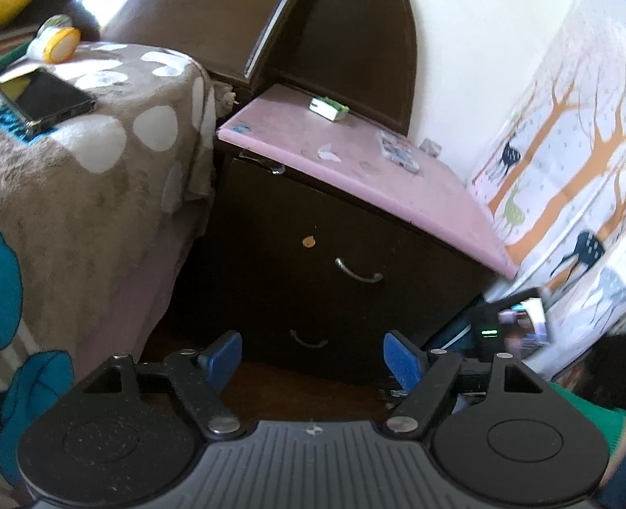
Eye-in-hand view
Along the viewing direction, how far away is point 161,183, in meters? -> About 0.306 m from the camera.
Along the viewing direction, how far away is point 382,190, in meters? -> About 0.362 m from the camera.
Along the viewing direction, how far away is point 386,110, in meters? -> About 0.621 m from the camera.
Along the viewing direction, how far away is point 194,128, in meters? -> About 0.374 m from the camera.
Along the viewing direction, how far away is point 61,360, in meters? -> About 0.161 m from the camera.
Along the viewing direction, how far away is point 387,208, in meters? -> About 0.359 m from the camera.
